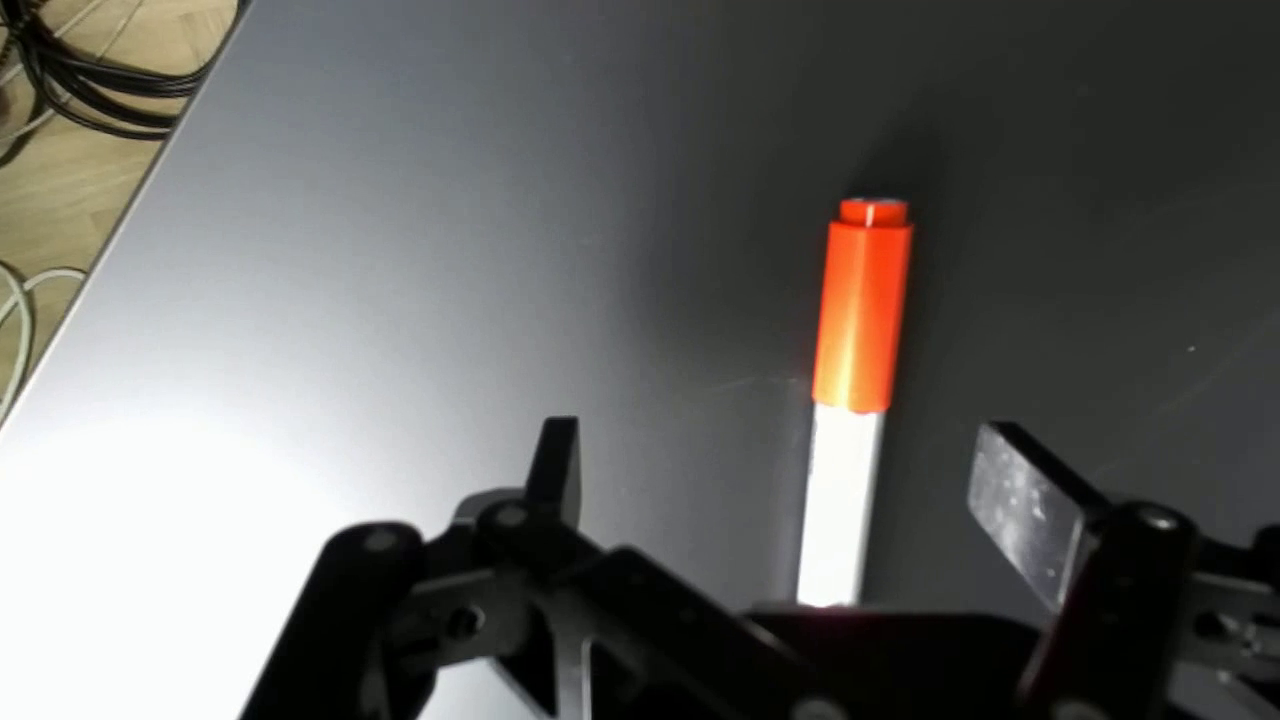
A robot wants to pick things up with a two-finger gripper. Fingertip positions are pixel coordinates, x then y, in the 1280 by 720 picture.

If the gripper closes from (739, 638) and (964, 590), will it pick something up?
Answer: No

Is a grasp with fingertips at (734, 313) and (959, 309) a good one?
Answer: Yes

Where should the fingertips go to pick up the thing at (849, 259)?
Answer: [[761, 411], [912, 408]]

